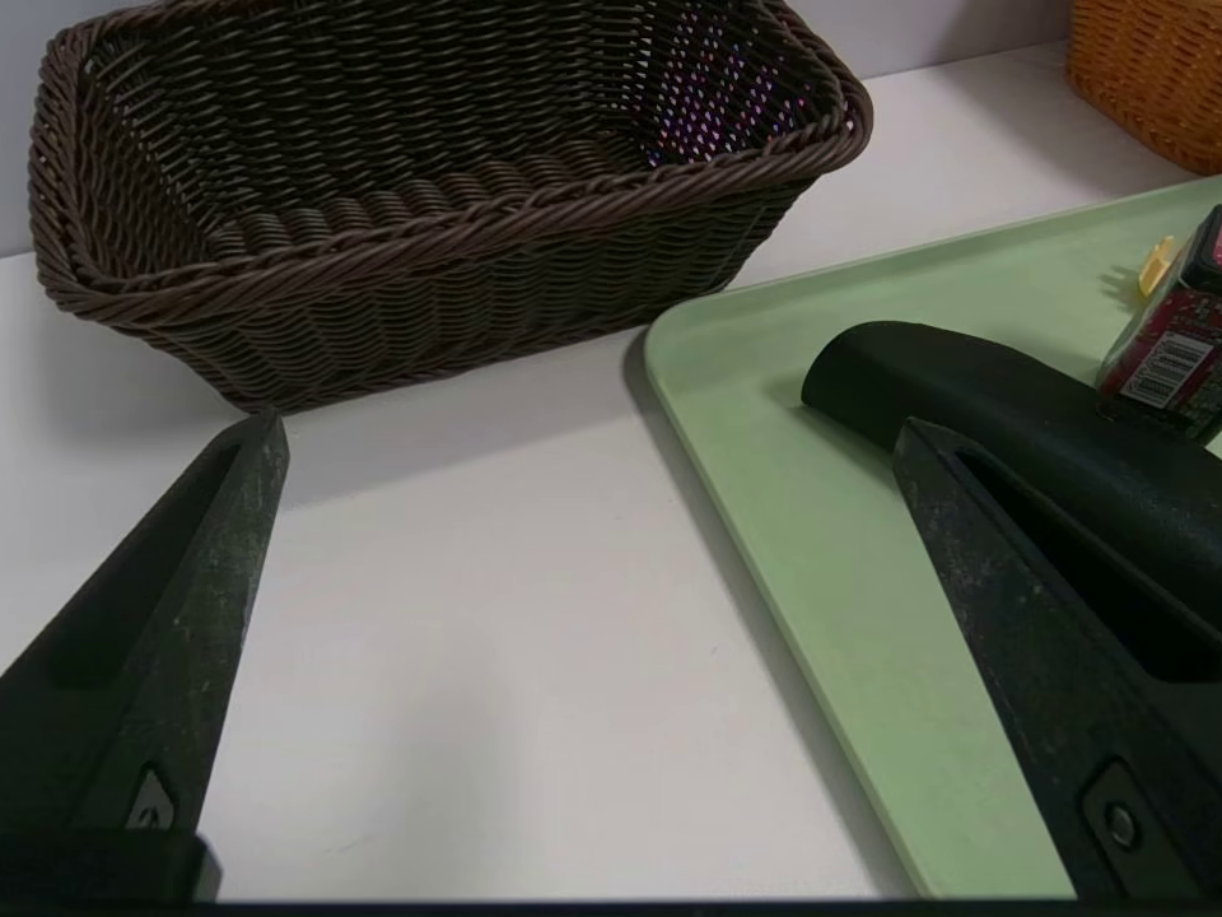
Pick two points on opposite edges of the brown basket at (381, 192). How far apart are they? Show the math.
Physical span ≈ 27.2 cm
Edge pixels: (32, 205), (789, 205)
Span in the image = 789 − 32 = 757 px
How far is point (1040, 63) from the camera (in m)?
0.505
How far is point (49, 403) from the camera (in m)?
0.363
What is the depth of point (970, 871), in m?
0.229
